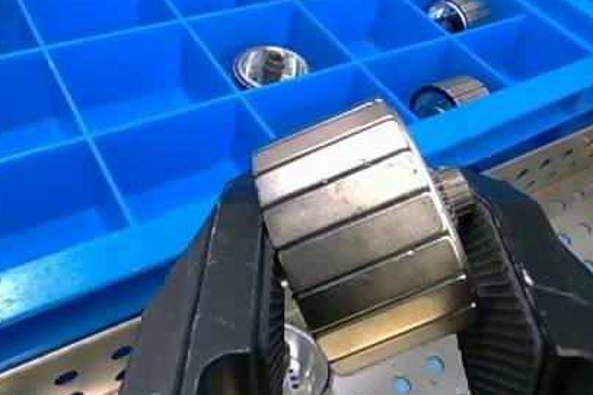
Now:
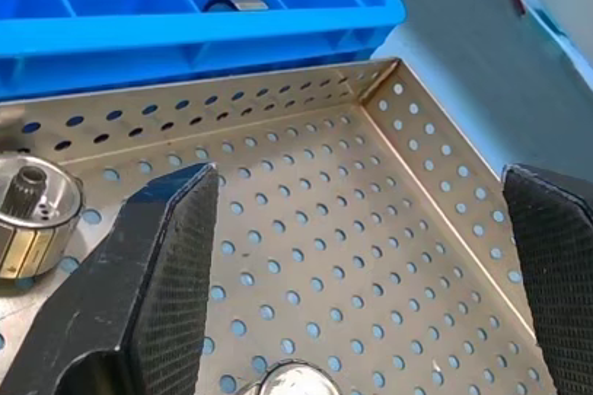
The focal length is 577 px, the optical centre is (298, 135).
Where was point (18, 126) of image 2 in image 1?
hidden
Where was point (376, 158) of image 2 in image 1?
out of view
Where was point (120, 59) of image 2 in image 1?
hidden
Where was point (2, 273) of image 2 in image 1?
out of view
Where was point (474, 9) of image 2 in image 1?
out of view
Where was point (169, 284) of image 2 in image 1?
on the gripper
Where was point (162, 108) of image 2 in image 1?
hidden
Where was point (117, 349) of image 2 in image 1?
on the gripper
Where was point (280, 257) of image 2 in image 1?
hidden
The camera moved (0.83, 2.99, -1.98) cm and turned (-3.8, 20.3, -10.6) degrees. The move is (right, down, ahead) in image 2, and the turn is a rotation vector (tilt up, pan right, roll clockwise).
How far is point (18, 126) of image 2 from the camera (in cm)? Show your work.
Same point in image 1: hidden, so can't triangulate
Depth ≈ 18.0 cm
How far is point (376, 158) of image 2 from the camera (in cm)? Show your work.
Same point in image 1: out of view, so can't triangulate
Depth ≈ 32.0 cm
